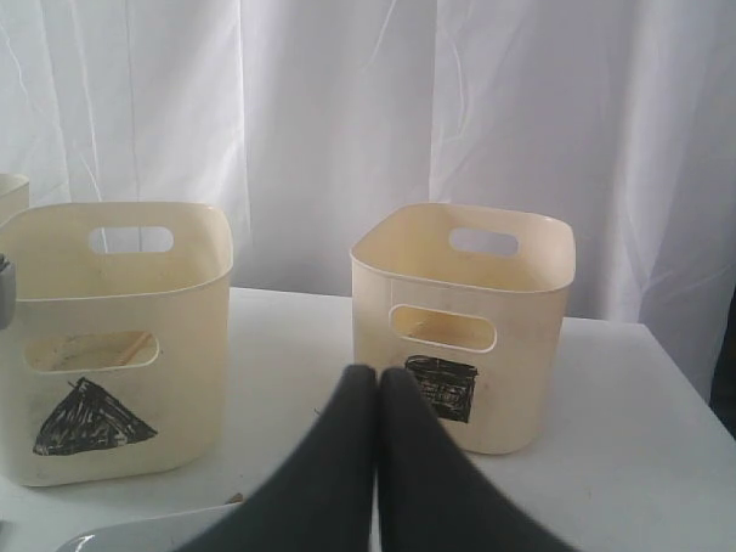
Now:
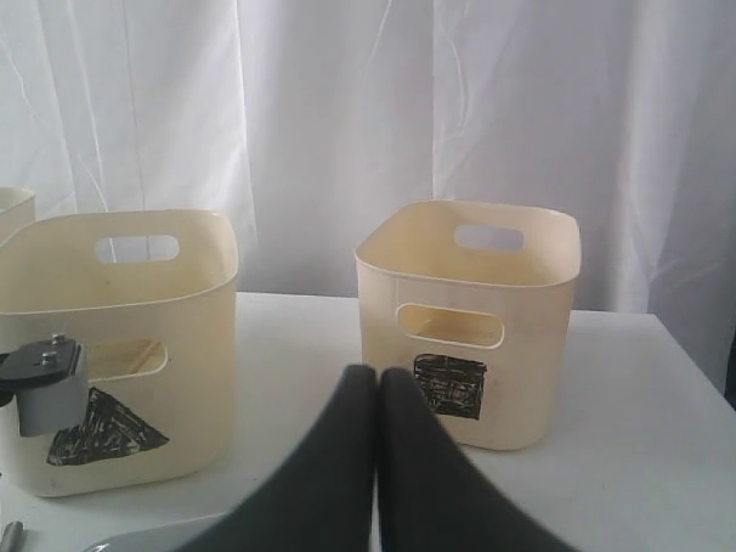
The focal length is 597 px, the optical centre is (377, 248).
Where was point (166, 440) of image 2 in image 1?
[155, 433]
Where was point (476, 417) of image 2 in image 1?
[466, 420]
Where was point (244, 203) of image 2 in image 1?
[240, 198]
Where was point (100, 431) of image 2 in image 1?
[88, 421]
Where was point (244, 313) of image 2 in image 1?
[237, 308]
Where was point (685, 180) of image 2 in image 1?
[680, 192]
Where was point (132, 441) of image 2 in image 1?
[120, 433]
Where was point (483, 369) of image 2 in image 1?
[475, 372]
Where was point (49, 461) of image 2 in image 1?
[35, 450]
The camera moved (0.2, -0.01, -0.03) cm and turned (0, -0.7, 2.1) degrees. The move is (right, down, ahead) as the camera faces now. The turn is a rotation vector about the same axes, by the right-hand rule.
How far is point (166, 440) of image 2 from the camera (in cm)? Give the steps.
Same point in image 1: (155, 433)
Lens distortion: small
Without the rotation = (155, 433) rotated by (0, 0.7, -2.1) degrees = (170, 440)
Disparity in x = 170 − 166 = 4 px, too small to triangulate
Depth ≈ 37.3 cm
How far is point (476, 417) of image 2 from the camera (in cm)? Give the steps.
Same point in image 1: (466, 420)
Lens distortion: small
Without the rotation = (466, 420) rotated by (0, 0.7, -2.1) degrees = (480, 417)
Disparity in x = 480 − 476 = 4 px, too small to triangulate
Depth ≈ 39.9 cm
